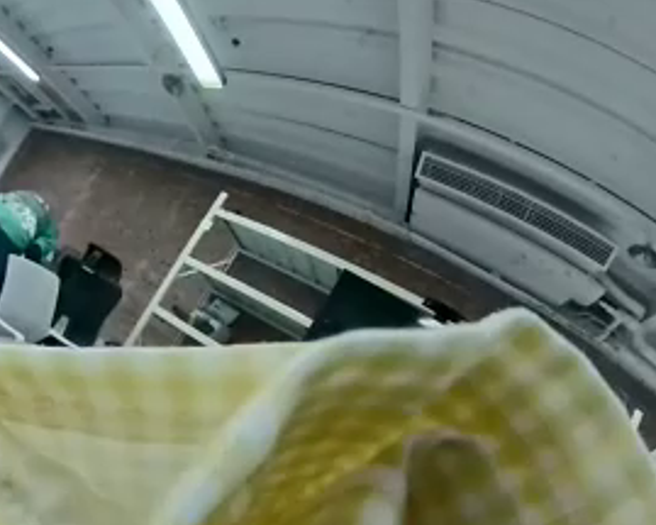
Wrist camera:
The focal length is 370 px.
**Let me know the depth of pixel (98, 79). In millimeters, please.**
3615 mm.

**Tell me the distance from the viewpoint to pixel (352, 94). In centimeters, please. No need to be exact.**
238 cm.

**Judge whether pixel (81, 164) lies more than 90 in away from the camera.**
Yes.

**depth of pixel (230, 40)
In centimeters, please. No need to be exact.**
255 cm.

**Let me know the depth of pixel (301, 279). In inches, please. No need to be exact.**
118 in.

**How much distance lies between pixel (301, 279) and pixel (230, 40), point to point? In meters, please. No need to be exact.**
1.84 m.

